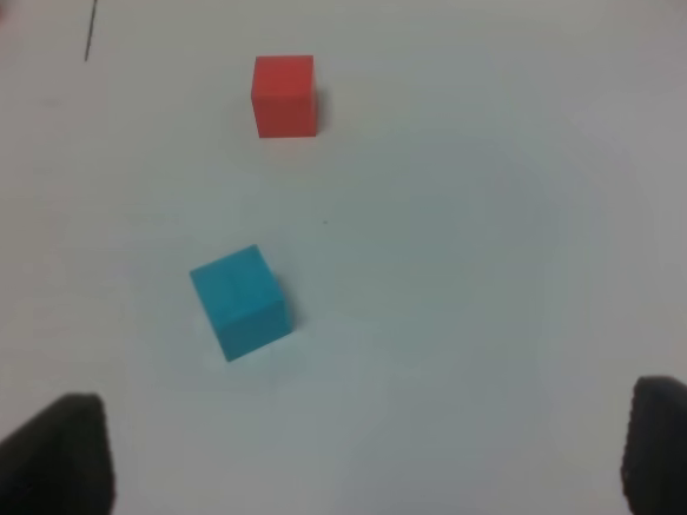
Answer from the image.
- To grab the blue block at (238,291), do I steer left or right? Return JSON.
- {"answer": "left"}
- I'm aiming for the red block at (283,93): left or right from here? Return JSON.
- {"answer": "left"}
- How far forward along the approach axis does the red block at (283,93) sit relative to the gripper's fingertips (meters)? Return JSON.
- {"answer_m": 0.376}
